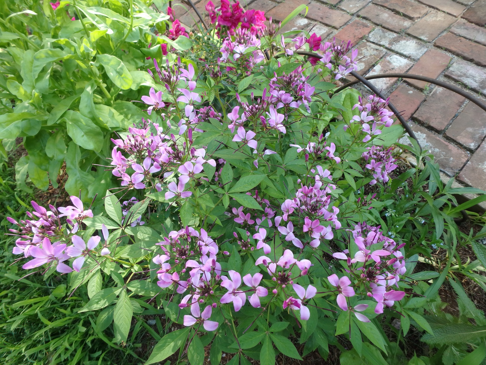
### Measure the broad green leaf at pixel [122, 317] for me, longest side. Roughly is fine.
0.07 meters

### In the real world, how wide is the flower cluster at pixel [372, 268]? Roughly is fine.
0.11 meters

### Using depth, how far is the flower cluster at pixel [372, 268] from the broad green leaf at pixel [122, 317]? Roughly is fine.
0.34 meters

### I want to know how far the broad green leaf at pixel [122, 317] is from the camera. Roughly is fine.
0.50 meters

